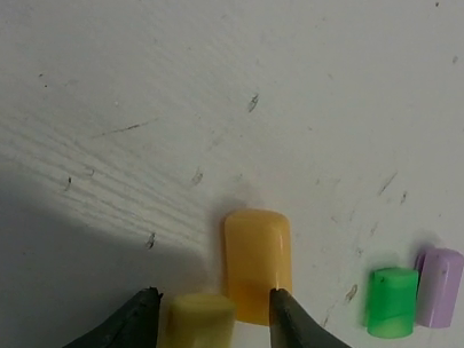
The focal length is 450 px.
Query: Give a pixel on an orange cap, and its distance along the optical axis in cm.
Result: (256, 258), 15.4 cm
